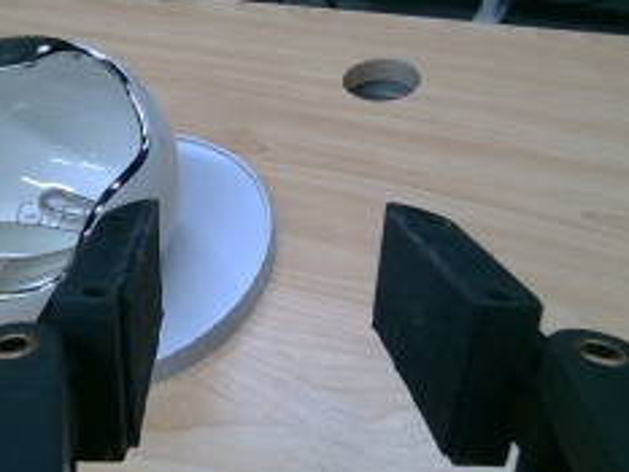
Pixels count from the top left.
Q: Depth of pixel (274,22) from the viewer?
Options: 0.460 metres | 0.788 metres | 0.269 metres
A: 0.460 metres
Q: Which one's nearer, pixel (419,357) or pixel (622,49)?
Options: pixel (419,357) | pixel (622,49)
A: pixel (419,357)
Q: What is the direct line distance between pixel (419,357) and pixel (36,163)?
Options: 0.859 metres | 0.251 metres | 0.569 metres | 0.378 metres
A: 0.251 metres
Q: Figure out whether pixel (171,427) or pixel (36,163) is nearer the camera.
Options: pixel (171,427) | pixel (36,163)
A: pixel (171,427)
